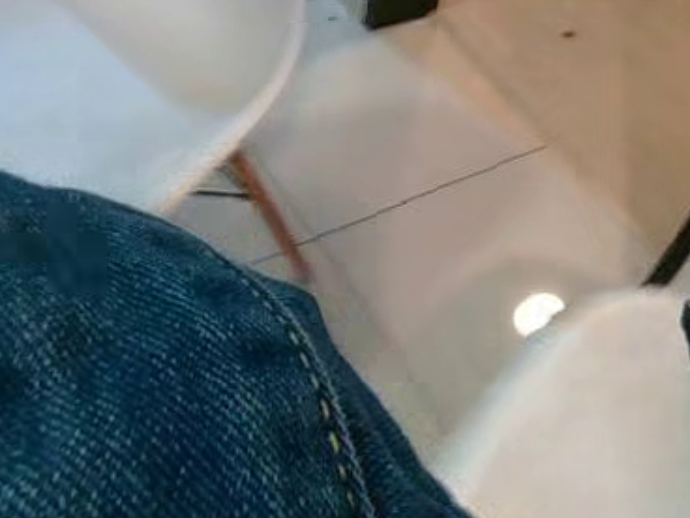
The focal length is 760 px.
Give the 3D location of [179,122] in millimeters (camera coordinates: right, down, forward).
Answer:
(-165, -138, 787)

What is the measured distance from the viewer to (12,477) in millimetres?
86

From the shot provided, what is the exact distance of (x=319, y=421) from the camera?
0.110 metres

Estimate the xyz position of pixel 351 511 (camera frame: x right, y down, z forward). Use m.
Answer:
(0.001, 0.033, 0.102)

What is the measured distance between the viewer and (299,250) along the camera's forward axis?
3.549 ft

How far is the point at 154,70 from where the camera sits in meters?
0.827

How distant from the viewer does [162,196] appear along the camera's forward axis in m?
0.708

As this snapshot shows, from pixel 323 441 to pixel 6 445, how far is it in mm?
39

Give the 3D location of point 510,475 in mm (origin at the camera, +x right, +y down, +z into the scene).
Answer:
(139, 180, 629)

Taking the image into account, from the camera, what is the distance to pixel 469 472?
2.098 feet

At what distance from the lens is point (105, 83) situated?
821mm

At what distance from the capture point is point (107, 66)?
0.832 m

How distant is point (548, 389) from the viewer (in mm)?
683
